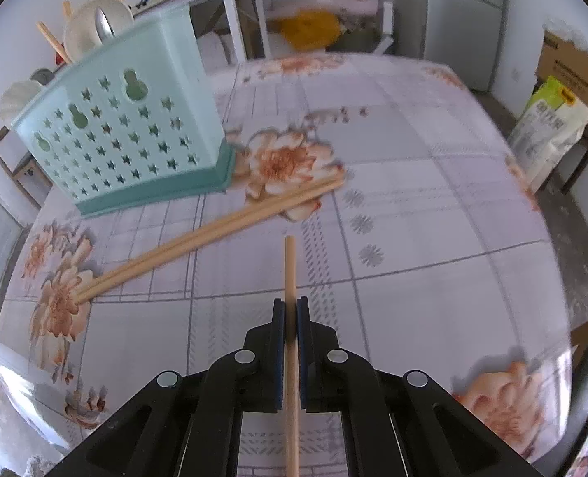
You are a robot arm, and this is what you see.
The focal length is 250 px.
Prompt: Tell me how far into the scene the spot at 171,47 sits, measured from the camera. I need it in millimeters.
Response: 99

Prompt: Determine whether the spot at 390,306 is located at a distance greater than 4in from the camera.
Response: Yes

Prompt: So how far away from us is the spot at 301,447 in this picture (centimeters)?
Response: 8.9

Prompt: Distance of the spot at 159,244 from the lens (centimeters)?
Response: 17.0

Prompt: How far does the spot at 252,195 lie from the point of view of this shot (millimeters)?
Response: 184

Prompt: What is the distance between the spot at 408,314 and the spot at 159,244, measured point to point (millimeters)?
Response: 173

